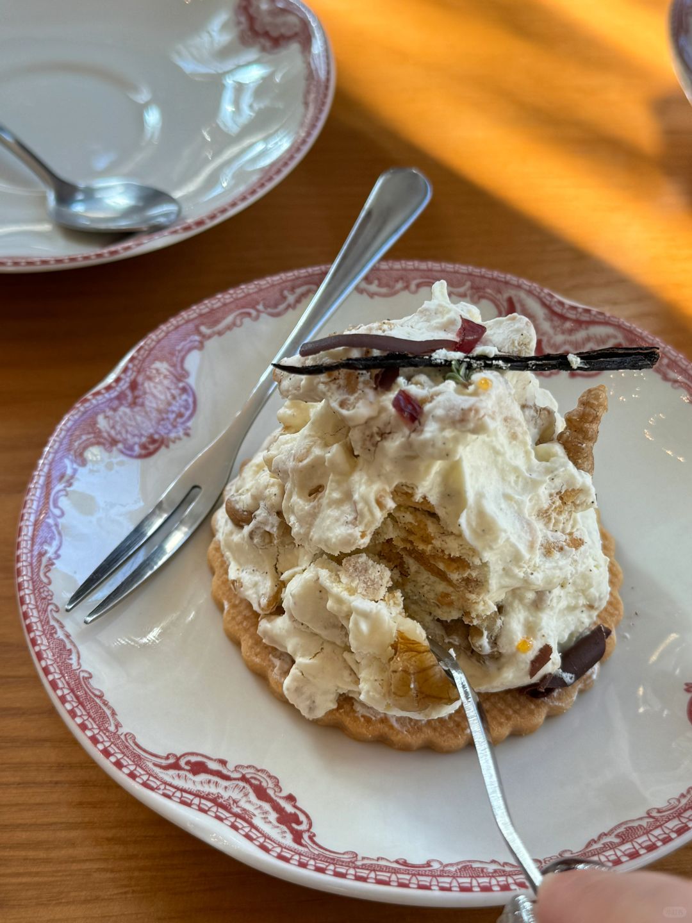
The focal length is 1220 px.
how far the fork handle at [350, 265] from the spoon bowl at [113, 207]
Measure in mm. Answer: 70 millimeters.
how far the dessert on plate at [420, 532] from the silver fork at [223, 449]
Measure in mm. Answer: 61 millimeters.
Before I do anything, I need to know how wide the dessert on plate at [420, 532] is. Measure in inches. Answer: 3.4 inches.
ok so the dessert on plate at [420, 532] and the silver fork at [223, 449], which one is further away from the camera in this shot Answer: The silver fork.
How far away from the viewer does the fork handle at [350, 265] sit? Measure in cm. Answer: 29.0 centimeters.
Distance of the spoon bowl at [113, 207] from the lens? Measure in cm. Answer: 31.7 centimeters.
